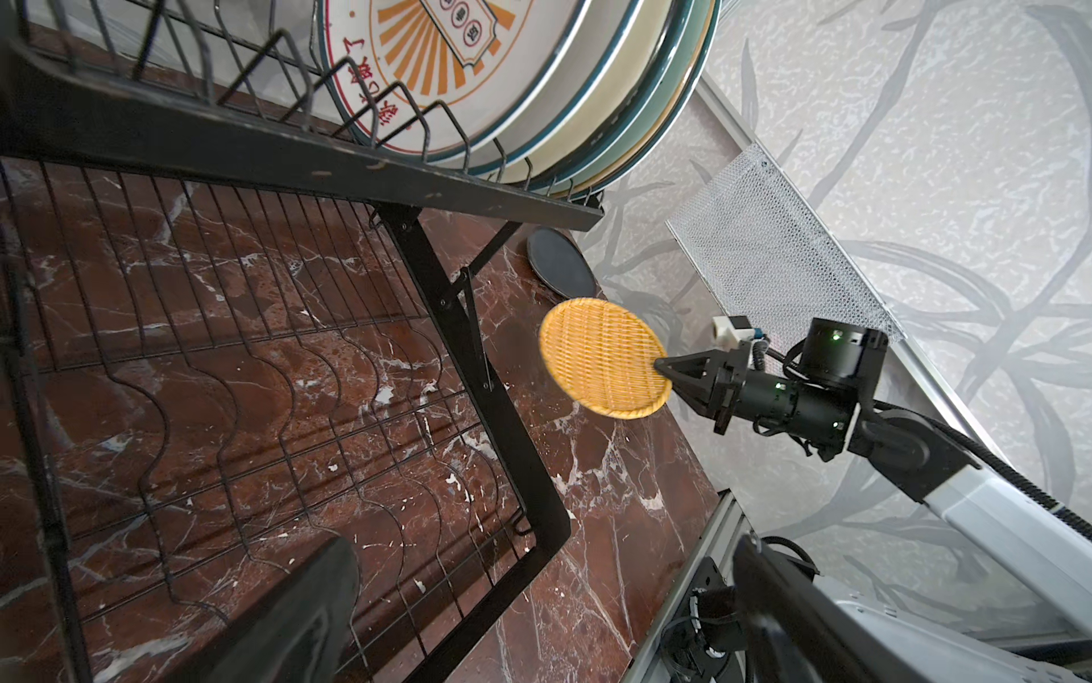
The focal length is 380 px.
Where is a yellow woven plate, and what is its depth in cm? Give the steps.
Position in the image: (600, 349)
Edges: (545, 317), (666, 398)
Size in the image = √((666 - 545)² + (398 - 317)²) = 146 px
Actual size ≈ 18.0 cm
Distance = focal length · actual size / size in the image = 380 · 18.0 / 146 = 46.8 cm
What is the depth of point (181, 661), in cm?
20.8
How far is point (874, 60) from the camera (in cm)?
59.5
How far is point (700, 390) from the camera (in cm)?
45.1
